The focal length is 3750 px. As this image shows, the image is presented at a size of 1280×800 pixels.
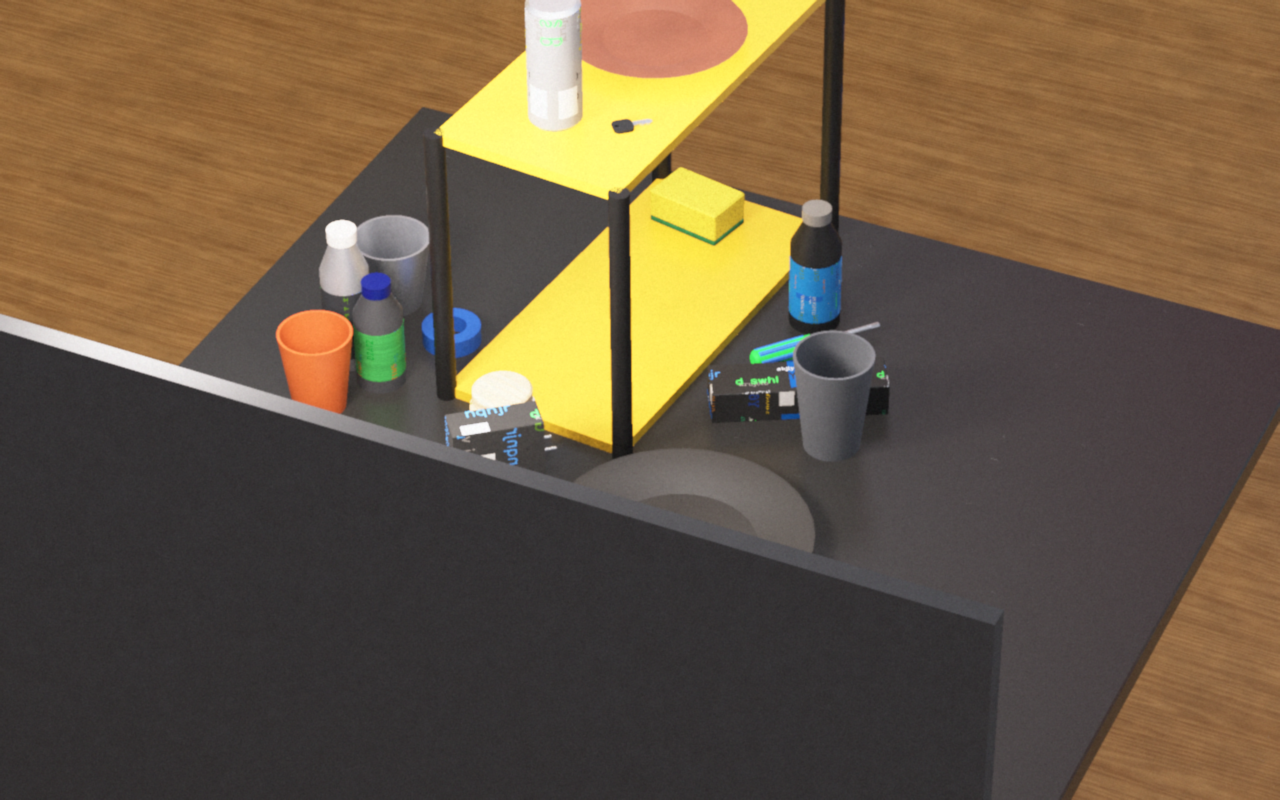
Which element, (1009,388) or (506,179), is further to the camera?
(506,179)

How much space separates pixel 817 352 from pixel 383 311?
1.434 ft

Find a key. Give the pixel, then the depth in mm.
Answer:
[628,125], 3614 mm

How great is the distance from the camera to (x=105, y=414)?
10.593 ft

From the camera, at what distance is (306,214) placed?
5.411 m

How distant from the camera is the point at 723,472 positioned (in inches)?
145.00

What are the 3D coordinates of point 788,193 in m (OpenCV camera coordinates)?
(0.216, -0.300, 5.444)

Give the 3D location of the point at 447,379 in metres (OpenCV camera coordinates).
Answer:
(-0.194, -0.021, 3.782)

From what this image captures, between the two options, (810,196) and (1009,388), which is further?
(810,196)

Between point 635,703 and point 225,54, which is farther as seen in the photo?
point 225,54

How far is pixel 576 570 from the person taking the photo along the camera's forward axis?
10.112ft

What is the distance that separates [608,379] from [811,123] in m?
1.847

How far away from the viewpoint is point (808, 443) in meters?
3.715

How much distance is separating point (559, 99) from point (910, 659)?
839 mm

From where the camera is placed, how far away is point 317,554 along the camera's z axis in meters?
3.211

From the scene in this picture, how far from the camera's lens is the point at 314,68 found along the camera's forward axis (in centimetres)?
572.0

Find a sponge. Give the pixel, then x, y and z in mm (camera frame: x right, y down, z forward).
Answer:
(697,206), at (61, -205, 3979)

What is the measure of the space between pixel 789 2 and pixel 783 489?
509 millimetres

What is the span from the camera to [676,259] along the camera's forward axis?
3.971 m
